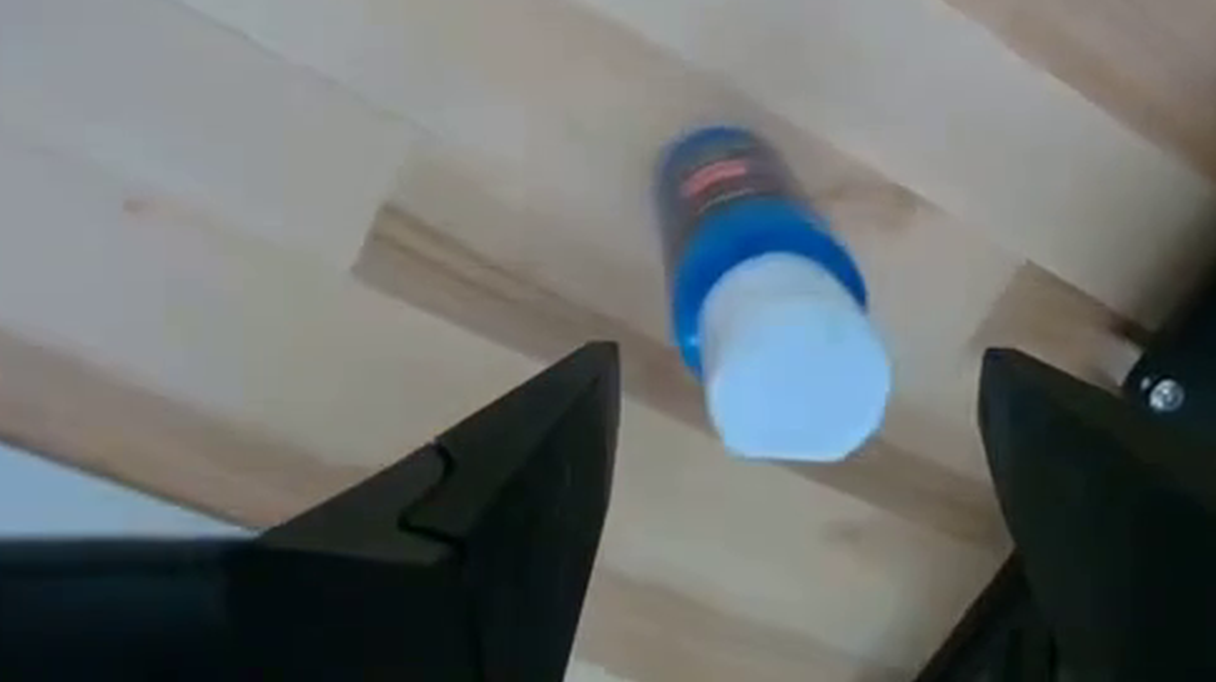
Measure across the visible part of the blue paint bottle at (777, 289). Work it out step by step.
Physical size: about 3.3 cm
Edge pixels: (672, 337), (850, 256)
Size in pixels = sqrt((850 - 672)^2 + (337 - 256)^2) = 196 px
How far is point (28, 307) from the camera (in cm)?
19.6
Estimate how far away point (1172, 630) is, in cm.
6.7
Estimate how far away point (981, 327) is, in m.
0.232
